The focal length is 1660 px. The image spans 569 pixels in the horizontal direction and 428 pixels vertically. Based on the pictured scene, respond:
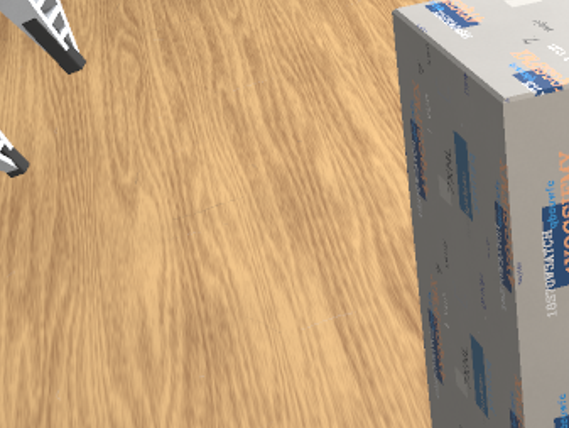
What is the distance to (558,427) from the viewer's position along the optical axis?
0.37m

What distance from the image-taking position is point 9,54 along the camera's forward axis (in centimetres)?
104.5

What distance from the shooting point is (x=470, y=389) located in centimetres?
39.9

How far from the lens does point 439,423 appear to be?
0.43 metres

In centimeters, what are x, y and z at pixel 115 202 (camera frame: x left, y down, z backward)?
(8.4, -0.6, -82.4)

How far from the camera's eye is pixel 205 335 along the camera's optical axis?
2.270 ft

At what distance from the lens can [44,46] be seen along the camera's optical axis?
0.70 meters

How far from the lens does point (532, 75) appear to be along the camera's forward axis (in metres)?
0.34

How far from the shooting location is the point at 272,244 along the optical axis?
0.76 metres

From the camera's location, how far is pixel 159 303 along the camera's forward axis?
72.2 cm
